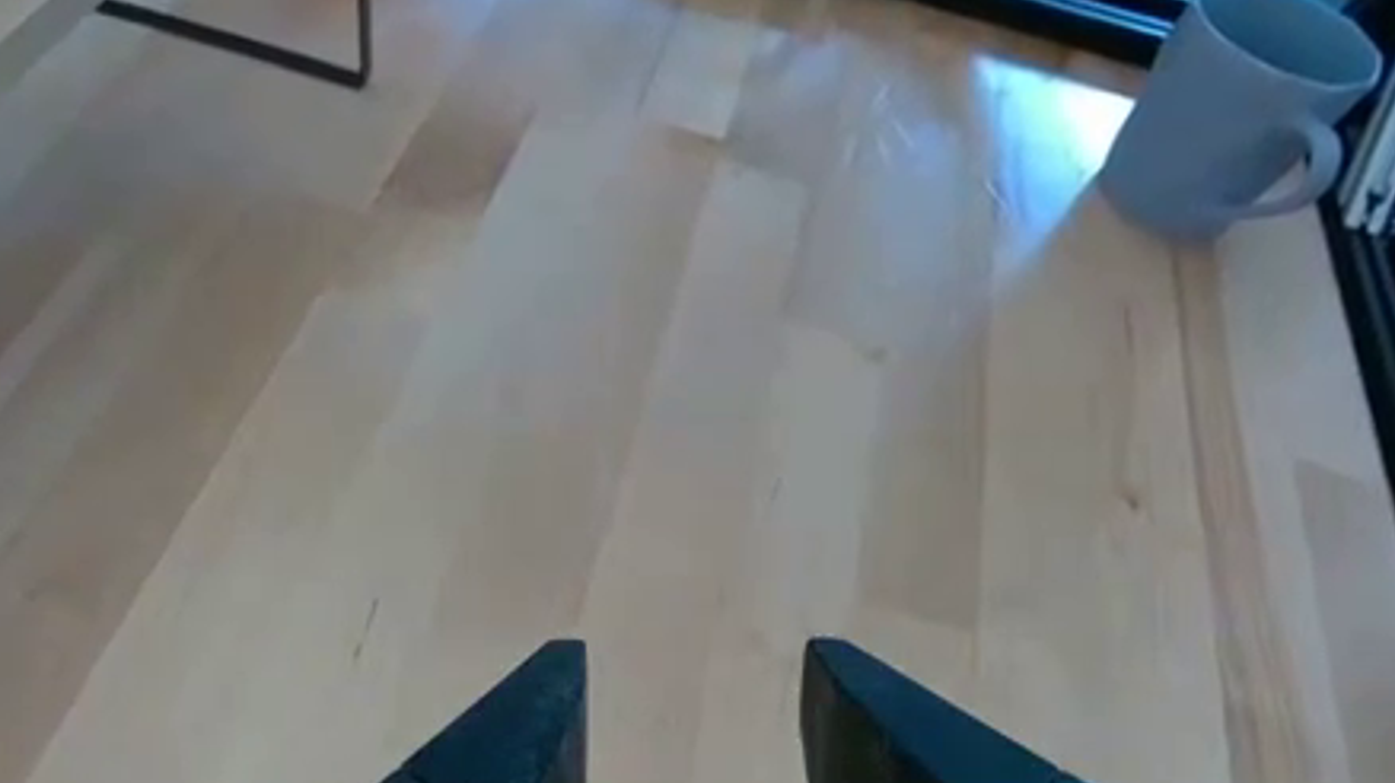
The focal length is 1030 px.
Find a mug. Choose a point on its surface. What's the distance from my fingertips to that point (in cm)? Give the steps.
Where the fingertips would meet: pixel (691, 677), depth ≈ 11.0 cm
Mug: pixel (1256, 23), depth ≈ 50.7 cm
Forward = object depth − fingertip depth = 50.7 − 11.0 = 39.7 cm
Right of the fingertips ≈ 31.8 cm
Down from the fingertips ≈ -25.5 cm
Straight-line distance = √(forward² + right² + down²) = √(39.7² + 31.8² + (-25.5)²) = 56.9 cm
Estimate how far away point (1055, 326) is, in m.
0.48
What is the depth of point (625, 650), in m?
0.35
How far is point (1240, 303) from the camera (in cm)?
51.5
